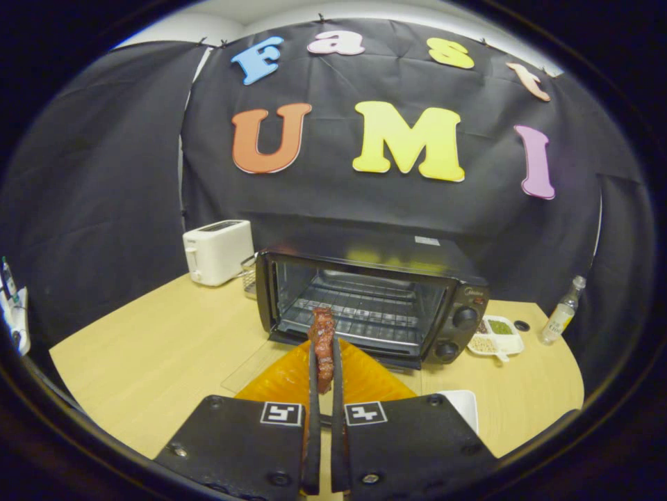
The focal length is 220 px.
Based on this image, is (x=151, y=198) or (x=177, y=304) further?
(x=151, y=198)

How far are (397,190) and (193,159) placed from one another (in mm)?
827

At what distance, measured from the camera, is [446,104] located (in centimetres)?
51.6

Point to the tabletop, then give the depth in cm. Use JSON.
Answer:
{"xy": [154, 355], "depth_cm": 26.4}

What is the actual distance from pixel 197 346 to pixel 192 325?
0.245ft

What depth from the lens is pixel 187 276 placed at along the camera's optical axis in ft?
1.894

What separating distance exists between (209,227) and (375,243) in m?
0.529

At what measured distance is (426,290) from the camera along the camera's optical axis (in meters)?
0.386

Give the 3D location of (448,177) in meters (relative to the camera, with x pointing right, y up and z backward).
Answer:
(0.355, 0.259, -0.588)

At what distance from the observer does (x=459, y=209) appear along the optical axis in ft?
1.969

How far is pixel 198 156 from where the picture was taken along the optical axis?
73.1cm

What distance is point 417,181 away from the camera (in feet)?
2.027

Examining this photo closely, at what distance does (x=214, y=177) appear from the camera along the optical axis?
751mm

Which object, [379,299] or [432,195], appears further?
[432,195]

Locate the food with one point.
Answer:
(322, 341)

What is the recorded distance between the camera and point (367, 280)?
0.510 m

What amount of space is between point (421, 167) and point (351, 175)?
221 millimetres

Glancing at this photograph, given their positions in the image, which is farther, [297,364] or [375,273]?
[375,273]

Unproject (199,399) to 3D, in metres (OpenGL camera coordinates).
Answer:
(-0.197, -0.254, -0.208)
